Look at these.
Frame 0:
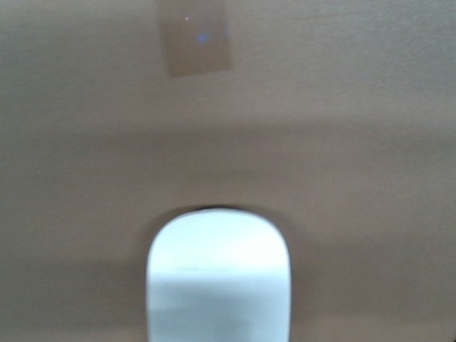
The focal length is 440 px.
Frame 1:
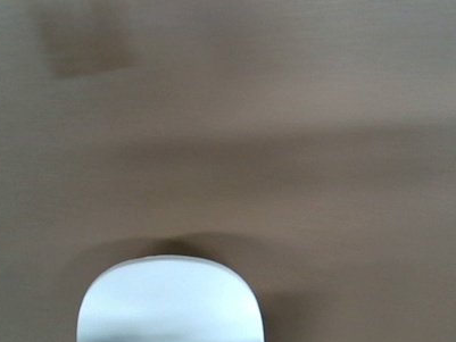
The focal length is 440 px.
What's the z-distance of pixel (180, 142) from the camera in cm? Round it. 13
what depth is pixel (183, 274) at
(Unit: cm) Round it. 13
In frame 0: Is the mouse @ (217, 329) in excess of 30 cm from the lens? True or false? False
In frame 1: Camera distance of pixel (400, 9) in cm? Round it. 12
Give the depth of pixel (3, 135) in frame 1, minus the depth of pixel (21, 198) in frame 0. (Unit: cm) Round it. -5
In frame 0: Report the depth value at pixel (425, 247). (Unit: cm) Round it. 19
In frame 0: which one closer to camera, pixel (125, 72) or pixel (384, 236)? pixel (125, 72)
